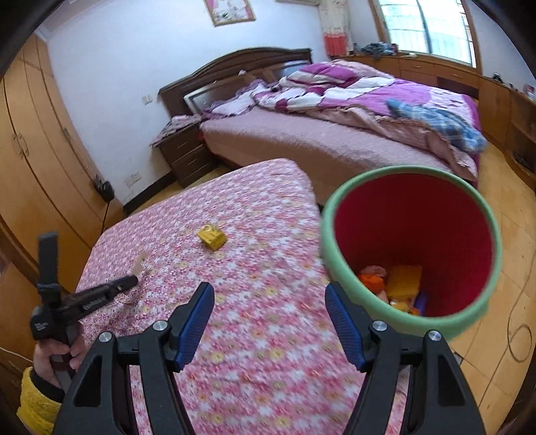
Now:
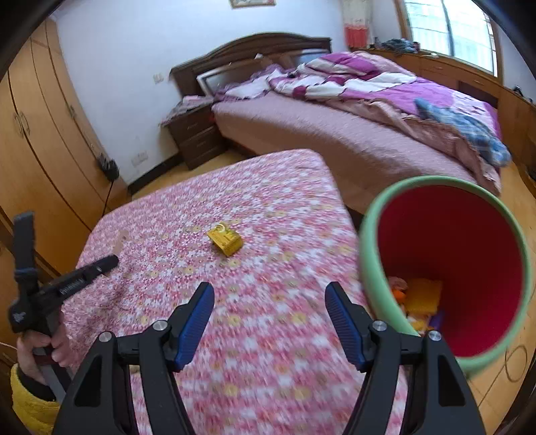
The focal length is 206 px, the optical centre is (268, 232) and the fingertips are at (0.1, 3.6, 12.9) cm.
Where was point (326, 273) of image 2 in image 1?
[293, 254]
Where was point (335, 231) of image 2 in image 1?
[301, 221]
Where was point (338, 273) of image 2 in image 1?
[303, 253]
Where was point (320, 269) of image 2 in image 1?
[288, 251]
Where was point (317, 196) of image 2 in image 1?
[288, 196]
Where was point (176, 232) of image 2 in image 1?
[171, 236]
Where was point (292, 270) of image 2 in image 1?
[265, 255]
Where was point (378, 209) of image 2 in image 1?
[337, 199]
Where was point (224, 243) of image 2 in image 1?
[210, 239]
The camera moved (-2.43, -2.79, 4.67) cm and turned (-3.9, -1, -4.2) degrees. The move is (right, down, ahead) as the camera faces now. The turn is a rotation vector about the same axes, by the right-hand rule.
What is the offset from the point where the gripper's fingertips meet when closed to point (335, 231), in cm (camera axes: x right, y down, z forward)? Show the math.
Same point in image 1: (301, 221)
Lens distortion: too large to triangulate
Estimated depth ≈ 22.2 cm
Right of the camera ≈ 7.4 cm
Down from the camera ≈ -0.1 cm
Offset = (right, down, depth) - fingertips = (7.4, -0.1, 22.2) - (0.1, 3.6, 12.9) = (7.3, -3.7, 9.3) cm
Is that point where the fingertips would close? no
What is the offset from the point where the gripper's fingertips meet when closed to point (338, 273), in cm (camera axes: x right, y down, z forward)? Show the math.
Same point in image 1: (303, 253)
Lens distortion: too large to triangulate
Estimated depth ≈ 18.6 cm
Right of the camera ≈ 6.6 cm
Down from the camera ≈ 3.9 cm
Offset = (right, down, depth) - fingertips = (6.6, 3.9, 18.6) - (0.1, 3.6, 12.9) = (6.5, 0.3, 5.7) cm
Is that point where the fingertips would close? no
